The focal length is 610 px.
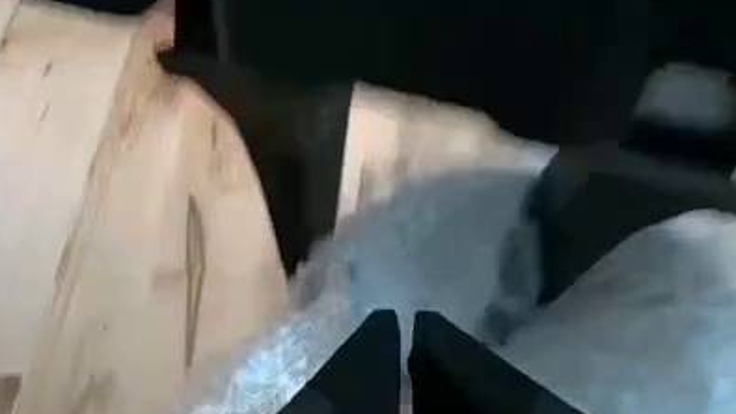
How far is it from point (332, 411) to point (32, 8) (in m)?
0.423

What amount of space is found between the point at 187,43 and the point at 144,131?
0.684 ft

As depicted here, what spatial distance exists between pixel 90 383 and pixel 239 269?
0.072m

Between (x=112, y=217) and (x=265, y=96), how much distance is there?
176 mm

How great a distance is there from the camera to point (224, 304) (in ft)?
0.798

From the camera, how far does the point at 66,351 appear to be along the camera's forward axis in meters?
0.231

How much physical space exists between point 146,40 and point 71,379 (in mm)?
222

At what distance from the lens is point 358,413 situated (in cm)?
6.7

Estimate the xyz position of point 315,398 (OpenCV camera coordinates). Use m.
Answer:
(-0.006, 0.023, 0.070)

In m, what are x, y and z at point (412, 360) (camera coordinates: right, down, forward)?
(0.007, 0.025, 0.095)

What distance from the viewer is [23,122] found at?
0.321m

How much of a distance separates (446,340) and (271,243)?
182 millimetres

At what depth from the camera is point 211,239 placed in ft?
0.874

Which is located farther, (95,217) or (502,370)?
(95,217)

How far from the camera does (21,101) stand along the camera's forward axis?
333 mm

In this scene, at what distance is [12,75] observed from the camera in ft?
1.145

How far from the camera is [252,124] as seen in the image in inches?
5.30

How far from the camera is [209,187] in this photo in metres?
0.287

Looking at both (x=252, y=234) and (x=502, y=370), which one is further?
(x=252, y=234)

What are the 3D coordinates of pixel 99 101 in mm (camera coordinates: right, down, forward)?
(-147, -57, 330)
